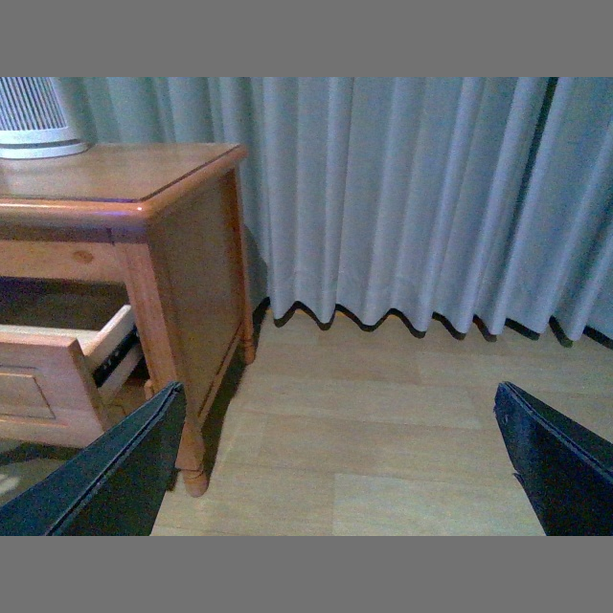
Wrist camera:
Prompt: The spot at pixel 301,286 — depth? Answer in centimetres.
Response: Its depth is about 104.0cm.

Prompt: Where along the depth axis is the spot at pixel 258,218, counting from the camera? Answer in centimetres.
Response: I'd say 94.3cm.

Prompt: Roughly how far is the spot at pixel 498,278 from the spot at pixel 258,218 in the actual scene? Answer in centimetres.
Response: ~62.7cm

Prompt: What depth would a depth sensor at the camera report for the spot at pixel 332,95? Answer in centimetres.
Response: Roughly 76.4cm.

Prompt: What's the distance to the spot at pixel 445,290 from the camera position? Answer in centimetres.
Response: I'd estimate 102.6cm.

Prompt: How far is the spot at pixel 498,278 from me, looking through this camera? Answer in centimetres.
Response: Close to 97.4cm.

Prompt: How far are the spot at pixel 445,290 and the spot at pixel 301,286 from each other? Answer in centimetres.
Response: It's about 38.7cm.

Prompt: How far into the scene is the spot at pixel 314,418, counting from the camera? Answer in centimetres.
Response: About 80.0cm from the camera.

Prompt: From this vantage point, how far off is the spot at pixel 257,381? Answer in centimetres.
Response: Roughly 89.6cm from the viewpoint.

